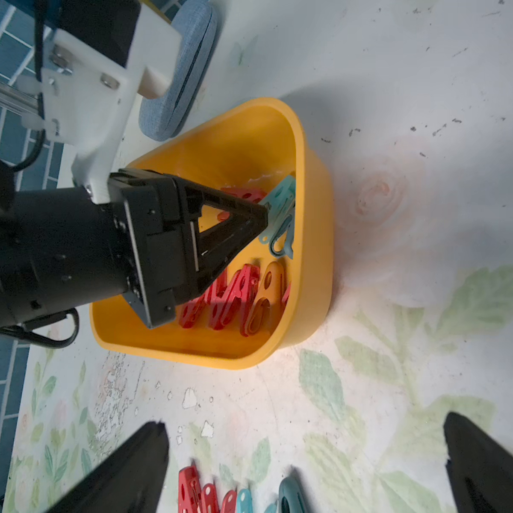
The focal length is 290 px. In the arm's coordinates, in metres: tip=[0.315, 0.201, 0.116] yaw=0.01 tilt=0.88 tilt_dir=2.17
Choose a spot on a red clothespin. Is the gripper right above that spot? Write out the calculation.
Red clothespin: at (238, 298)
Going straight down, the gripper lands at: (393, 387)
Gap right in the image: about -0.128 m
Gap up in the image: about 0.059 m
Image right, in the arm's axes = (cos(yaw), sin(yaw)) = (cos(0.01), sin(0.01)) = (1.000, 0.010)
Image up, in the arm's axes = (-sin(yaw), cos(yaw)) = (-0.010, 1.000)
Move = gap right * image right + gap up * image up = -0.128 * (1.000, 0.010) + 0.059 * (-0.010, 1.000) = (-0.129, 0.058) m
Target = tip + move = (0.315, 0.201) + (-0.129, 0.058) = (0.186, 0.259) m
Distance to move = sqrt((-0.129)^2 + 0.058^2) = 0.141 m
Lined up (within 0.02 m)? 0.141 >= 0.02, so no
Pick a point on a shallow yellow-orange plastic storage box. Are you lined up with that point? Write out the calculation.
Shallow yellow-orange plastic storage box: at (246, 148)
Going straight down, the gripper lands at: (393, 387)
Gap right in the image: about -0.096 m
Gap up in the image: about 0.170 m
Image right, in the arm's axes = (cos(yaw), sin(yaw)) = (cos(0.01), sin(0.01)) = (1.000, 0.010)
Image up, in the arm's axes = (-sin(yaw), cos(yaw)) = (-0.010, 1.000)
Move = gap right * image right + gap up * image up = -0.096 * (1.000, 0.010) + 0.170 * (-0.010, 1.000) = (-0.098, 0.169) m
Target = tip + move = (0.315, 0.201) + (-0.098, 0.169) = (0.217, 0.370) m
Distance to move = sqrt((-0.098)^2 + 0.169^2) = 0.195 m
Lined up (within 0.02 m)? 0.195 >= 0.02, so no
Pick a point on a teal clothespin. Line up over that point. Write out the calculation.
Teal clothespin: at (278, 200)
Going straight down, the gripper lands at: (393, 387)
Gap right in the image: about -0.066 m
Gap up in the image: about 0.121 m
Image right, in the arm's axes = (cos(yaw), sin(yaw)) = (cos(0.01), sin(0.01)) = (1.000, 0.010)
Image up, in the arm's axes = (-sin(yaw), cos(yaw)) = (-0.010, 1.000)
Move = gap right * image right + gap up * image up = -0.066 * (1.000, 0.010) + 0.121 * (-0.010, 1.000) = (-0.067, 0.120) m
Target = tip + move = (0.315, 0.201) + (-0.067, 0.120) = (0.248, 0.321) m
Distance to move = sqrt((-0.067)^2 + 0.120^2) = 0.137 m
Lined up before the move (within 0.02 m)? 0.137 >= 0.02, so no
